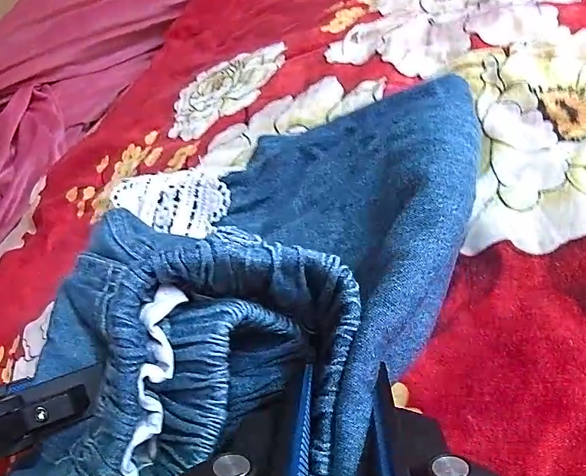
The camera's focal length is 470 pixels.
Operator: Which is at a greater distance from the camera, pixel column 200, row 118 or the pants located at column 388, row 185?
Robot: Pixel column 200, row 118
Operator: Say the depth of pixel column 211, row 318.
Robot: Roughly 12.9 centimetres
Operator: From where this photo was taken, how far away is pixel column 54, row 8?
Robot: Roughly 63.2 centimetres
Operator: What's the camera depth reading for pixel column 37, row 284?
Robot: Roughly 35.9 centimetres
